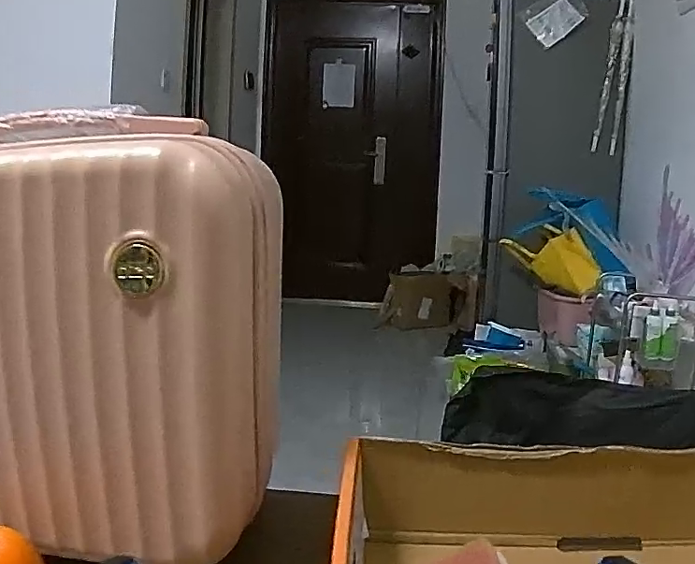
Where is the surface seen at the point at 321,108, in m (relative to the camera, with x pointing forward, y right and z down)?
(4.522, -0.175, -1.150)

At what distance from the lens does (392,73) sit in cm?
443.7

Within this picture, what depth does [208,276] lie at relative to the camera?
314 millimetres

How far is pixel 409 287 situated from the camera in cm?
407.3

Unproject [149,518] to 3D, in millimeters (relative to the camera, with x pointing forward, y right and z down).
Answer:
(334, -103, 119)

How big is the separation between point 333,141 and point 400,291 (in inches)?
45.52

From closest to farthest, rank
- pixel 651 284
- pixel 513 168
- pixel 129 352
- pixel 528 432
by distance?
pixel 129 352, pixel 528 432, pixel 651 284, pixel 513 168

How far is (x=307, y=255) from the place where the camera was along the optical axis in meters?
4.701

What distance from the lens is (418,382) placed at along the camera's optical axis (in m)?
3.118

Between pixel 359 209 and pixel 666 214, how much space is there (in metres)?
2.654

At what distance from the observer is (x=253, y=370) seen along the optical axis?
1.182ft

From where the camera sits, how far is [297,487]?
6.915 ft

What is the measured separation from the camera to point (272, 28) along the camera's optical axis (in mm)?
4461

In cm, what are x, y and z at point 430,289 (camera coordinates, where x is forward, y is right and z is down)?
(406.7, 48.2, 4.0)

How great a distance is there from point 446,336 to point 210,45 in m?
2.121

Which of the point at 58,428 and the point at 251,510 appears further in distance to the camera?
the point at 251,510

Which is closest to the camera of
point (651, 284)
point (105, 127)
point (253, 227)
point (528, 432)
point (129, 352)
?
point (129, 352)

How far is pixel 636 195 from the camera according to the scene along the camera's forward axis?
8.279ft

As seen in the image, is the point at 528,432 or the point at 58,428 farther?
the point at 528,432

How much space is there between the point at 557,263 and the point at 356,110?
2421mm

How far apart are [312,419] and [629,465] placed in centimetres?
233.9

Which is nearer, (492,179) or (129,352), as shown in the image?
(129,352)

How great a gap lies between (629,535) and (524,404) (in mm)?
710
